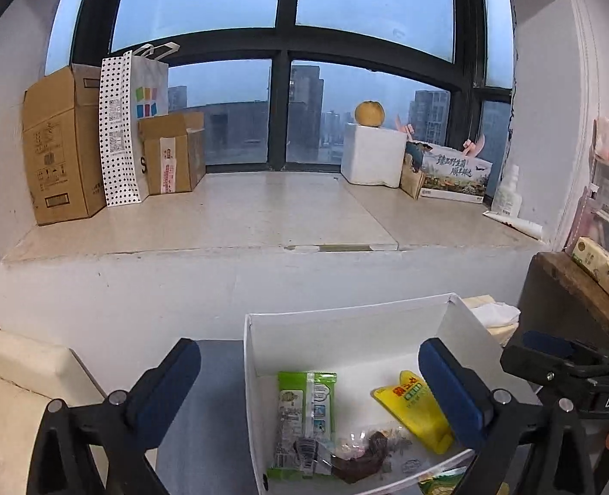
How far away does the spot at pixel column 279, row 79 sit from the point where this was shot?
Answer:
29.2 in.
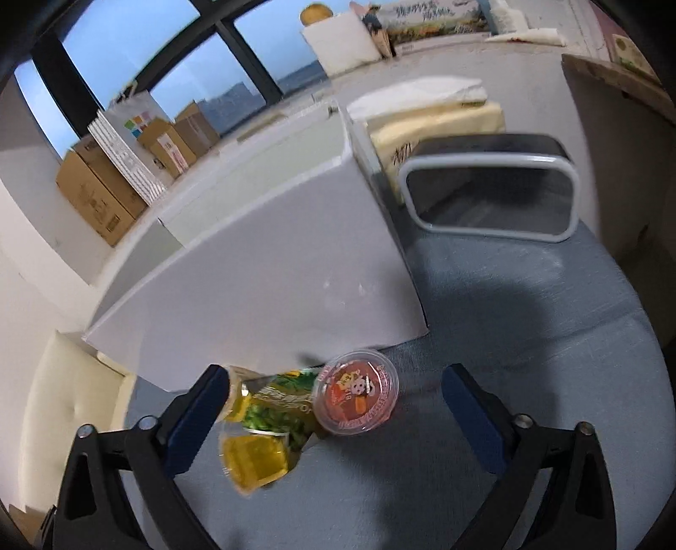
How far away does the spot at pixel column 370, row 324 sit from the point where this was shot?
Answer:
5.5 in.
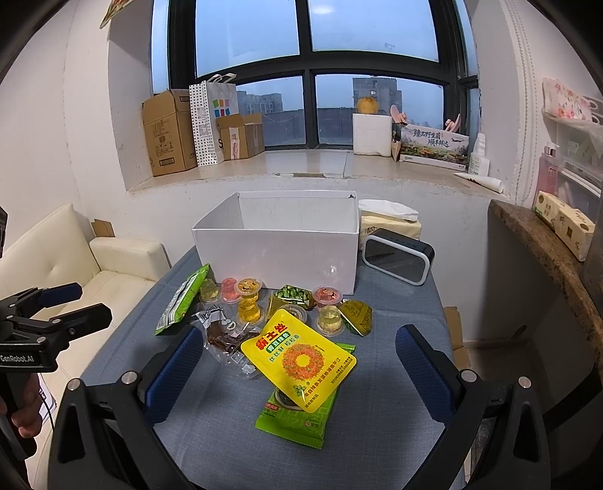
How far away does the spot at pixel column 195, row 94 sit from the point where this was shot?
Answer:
28.7 in.
